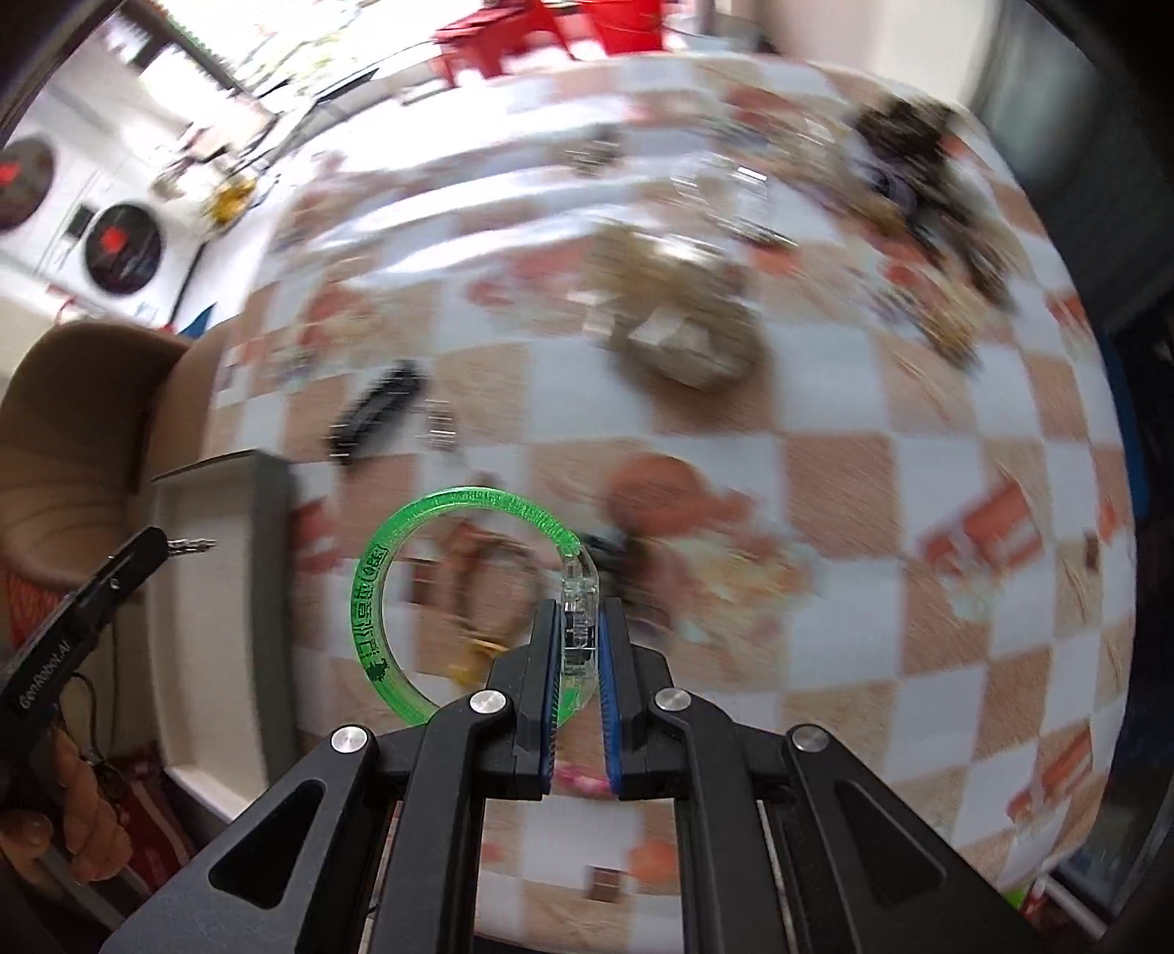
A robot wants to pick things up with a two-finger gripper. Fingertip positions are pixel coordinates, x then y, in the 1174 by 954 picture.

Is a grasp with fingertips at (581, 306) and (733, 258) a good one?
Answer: Yes

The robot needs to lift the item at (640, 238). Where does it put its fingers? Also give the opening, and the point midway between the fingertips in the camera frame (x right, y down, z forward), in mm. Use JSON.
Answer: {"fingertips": [[590, 336], [755, 312]], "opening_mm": 90, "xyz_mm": [52, -94, 220]}

